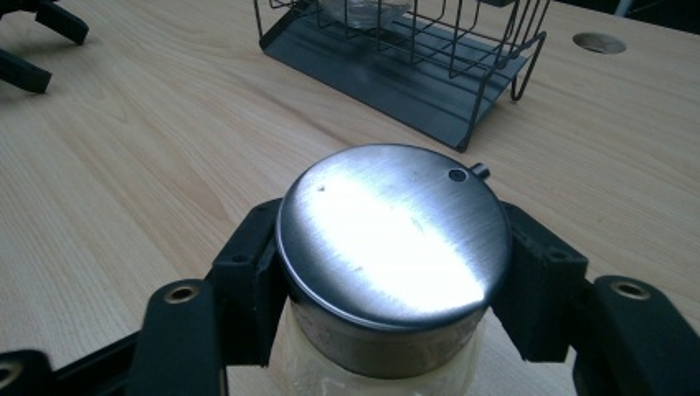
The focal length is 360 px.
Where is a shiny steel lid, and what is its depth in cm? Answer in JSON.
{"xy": [395, 231], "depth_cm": 7.1}
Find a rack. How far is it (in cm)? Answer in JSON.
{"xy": [428, 68], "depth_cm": 29.1}
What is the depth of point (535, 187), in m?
0.23
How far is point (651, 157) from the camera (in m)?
0.25
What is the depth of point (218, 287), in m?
0.07
